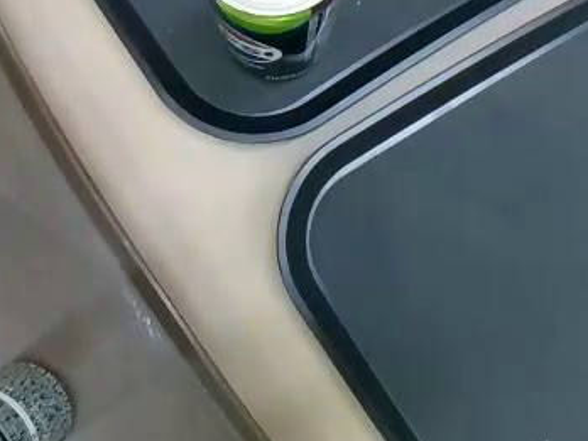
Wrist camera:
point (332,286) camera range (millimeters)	307
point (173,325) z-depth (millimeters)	307
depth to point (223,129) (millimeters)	300
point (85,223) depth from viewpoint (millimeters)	305
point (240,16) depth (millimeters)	195
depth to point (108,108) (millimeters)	304
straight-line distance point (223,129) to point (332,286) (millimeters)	96
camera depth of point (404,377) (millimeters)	309
